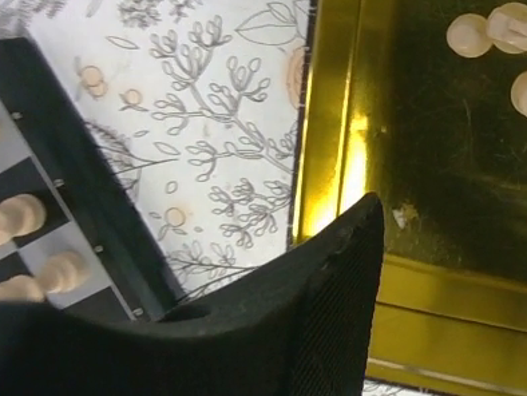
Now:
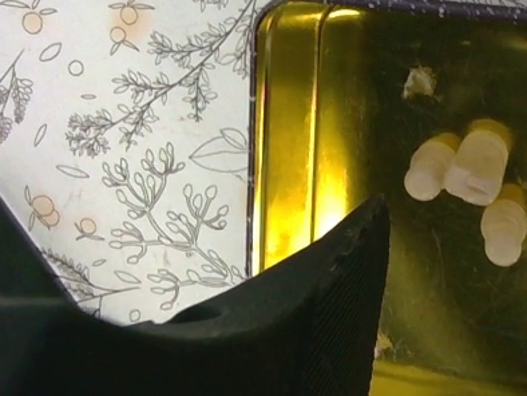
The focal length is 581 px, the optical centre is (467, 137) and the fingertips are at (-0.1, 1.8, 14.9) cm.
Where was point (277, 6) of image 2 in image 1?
out of view
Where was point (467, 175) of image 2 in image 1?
[509, 20]
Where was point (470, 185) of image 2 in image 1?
[511, 28]
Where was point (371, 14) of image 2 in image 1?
out of view
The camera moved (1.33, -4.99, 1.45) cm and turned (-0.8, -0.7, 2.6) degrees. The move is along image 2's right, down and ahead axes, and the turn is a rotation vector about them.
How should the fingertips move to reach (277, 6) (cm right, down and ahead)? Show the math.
In image 1: out of view, so can't triangulate
Estimated depth ≈ 14.6 cm
Right of the camera = (x - centre x) × depth / focal length = (277 - 467) × 14.6 / 581 = -4.8 cm
Down from the camera = (y - centre y) × depth / focal length = (6 - 137) × 14.6 / 581 = -3.3 cm
From the fingertips = (right, down, depth) - fingertips = (-4.8, -3.3, 14.6) - (-0.1, 1.8, 14.9) = (-4.7, -5.1, -0.3) cm
Between the fingers? no
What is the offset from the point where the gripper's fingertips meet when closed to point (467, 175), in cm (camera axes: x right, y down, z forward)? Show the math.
In image 1: (509, 20)
Lens distortion: small
Corrected for the turn = (509, 20) rotated by (0.8, 0.7, -2.6) degrees = (511, 9)
Parallax in y = 9 - 175 = -166 px
Pixels from centre = 9 - 137 = -128 px
Depth = (focal length × move down - pixels from centre × move ahead) / parallax = (581 × (-4.99) - (-128) × 1.45) / (-166) = (-2899.19 - (-185.6)) / (-166) = -2713.59 / (-166) = 16.3 cm
Right of the camera = (x - centre x) × depth / focal length = (467 - 467) × 16.3 / 581 = 0.0 cm
Down from the camera = (y - centre y) × depth / focal length = (175 - 137) × 16.3 / 581 = 1.1 cm
From the fingertips = (right, down, depth) - fingertips = (0.0, 1.1, 16.3) - (-0.1, 1.8, 14.9) = (0.1, -0.7, 1.4) cm
Between the fingers? maybe
